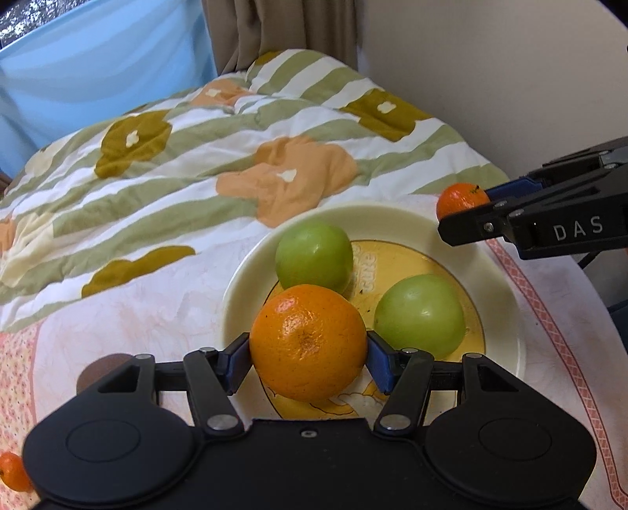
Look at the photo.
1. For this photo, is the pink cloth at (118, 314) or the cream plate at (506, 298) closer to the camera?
The cream plate.
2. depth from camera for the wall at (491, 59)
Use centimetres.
53.9 cm.
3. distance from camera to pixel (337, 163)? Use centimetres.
56.6 cm.
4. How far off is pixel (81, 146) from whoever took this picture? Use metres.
0.652 m.
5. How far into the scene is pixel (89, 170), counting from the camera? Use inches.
24.0 in.
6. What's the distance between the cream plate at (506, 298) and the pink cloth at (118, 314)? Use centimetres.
30.6 cm.
